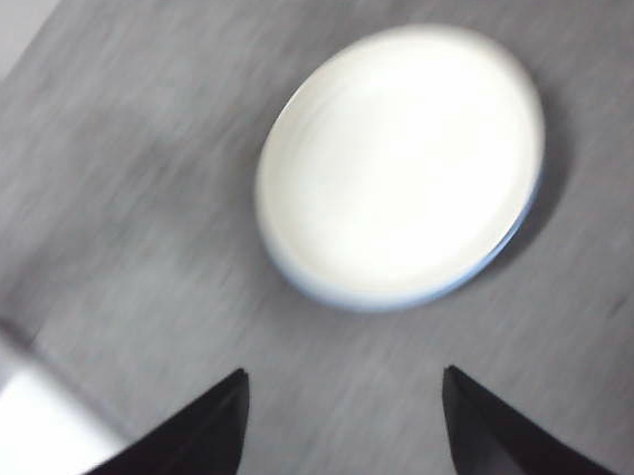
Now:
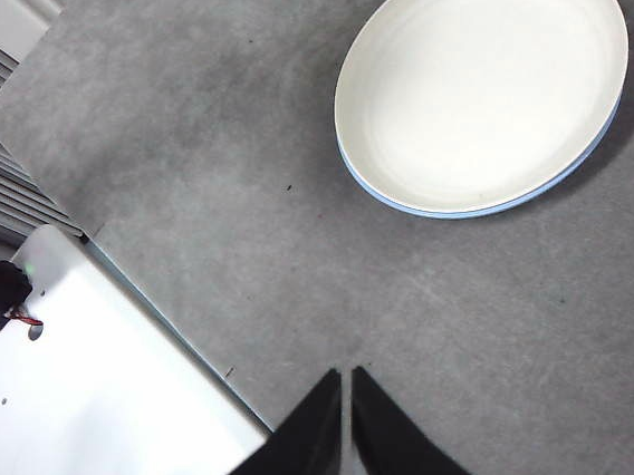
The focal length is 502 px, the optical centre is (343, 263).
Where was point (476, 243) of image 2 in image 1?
[420, 324]
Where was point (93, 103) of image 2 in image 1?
[20, 200]
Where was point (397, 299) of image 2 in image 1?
[348, 391]
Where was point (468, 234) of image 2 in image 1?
[411, 315]
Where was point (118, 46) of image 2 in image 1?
[43, 139]
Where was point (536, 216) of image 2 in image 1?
[476, 292]
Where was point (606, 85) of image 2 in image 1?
[527, 155]
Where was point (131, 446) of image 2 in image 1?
out of view
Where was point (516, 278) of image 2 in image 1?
[464, 359]
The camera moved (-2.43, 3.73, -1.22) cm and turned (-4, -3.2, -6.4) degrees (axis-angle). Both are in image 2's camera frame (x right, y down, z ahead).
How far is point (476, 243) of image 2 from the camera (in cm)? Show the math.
Same point in image 1: (420, 324)
Lens distortion: small
Corrected for the turn = (420, 324) rotated by (4, 3.2, 6.4) degrees = (443, 299)
Disparity in y = 299 - 243 = 56 px
Pixels from centre = 299 - 263 = 36 px
Depth = (focal length * move down - pixels from centre * move ahead) / disparity = (502 * 3.73 - 36 * (-1.22)) / 56 = (1872.46 - (-43.92)) / 56 = 1916.38 / 56 = 34.2 cm
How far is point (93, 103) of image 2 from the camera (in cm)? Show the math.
Same point in image 1: (20, 200)
Lens distortion: small
Corrected for the turn = (20, 200) rotated by (4, 3.2, 6.4) degrees = (65, 133)
Disparity in y = 133 - 103 = 30 px
Pixels from centre = 133 - 263 = -130 px
Depth = (focal length * move down - pixels from centre * move ahead) / disparity = (502 * 3.73 - (-130) * (-1.22)) / 30 = (1872.46 - 158.6) / 30 = 1713.86 / 30 = 57.1 cm
